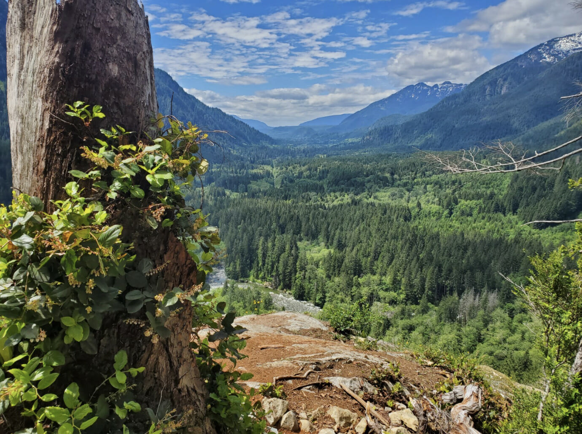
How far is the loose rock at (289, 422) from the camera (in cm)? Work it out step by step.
Opposite edges: (290, 410), (290, 431)
Real size ≈ 30.5 cm
Size in pixels = 431 - 410 = 21 px
Focal length ≈ 330 px
Depth = focal length · real size / size in pixels = 330 · 30.5 / 21 = 479.3 cm
